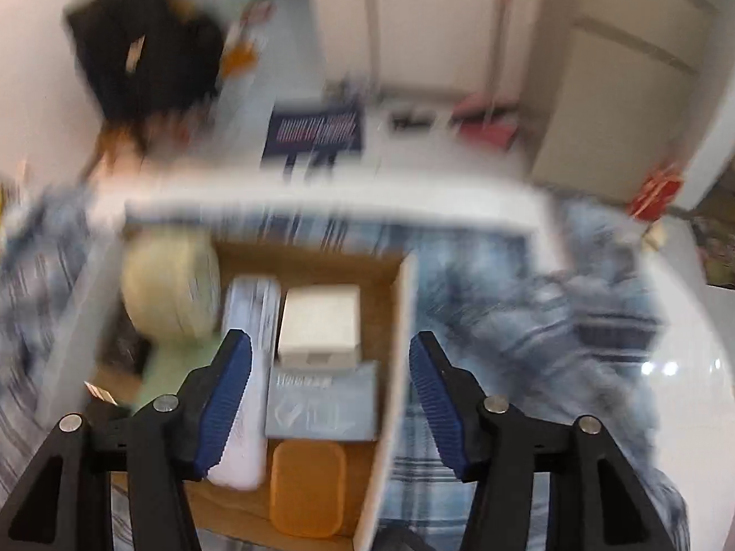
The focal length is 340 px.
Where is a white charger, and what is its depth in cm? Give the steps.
Location: (320, 325)
Endpoints: (280, 327), (360, 326)
Size in pixels = sqrt((360 - 280)**2 + (327 - 326)**2) = 80 px
Real size ~ 4.7 cm
Distance = focal length * real size / size in pixels = 340 * 4.7 / 80 = 20.0 cm
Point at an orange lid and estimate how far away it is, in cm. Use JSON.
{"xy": [309, 488], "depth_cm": 16.1}
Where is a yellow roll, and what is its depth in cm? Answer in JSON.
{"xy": [173, 289], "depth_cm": 18.4}
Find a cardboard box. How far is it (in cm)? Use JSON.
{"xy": [399, 378], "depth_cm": 16.8}
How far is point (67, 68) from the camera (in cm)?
124.8
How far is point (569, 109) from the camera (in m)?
0.84
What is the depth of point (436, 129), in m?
1.39
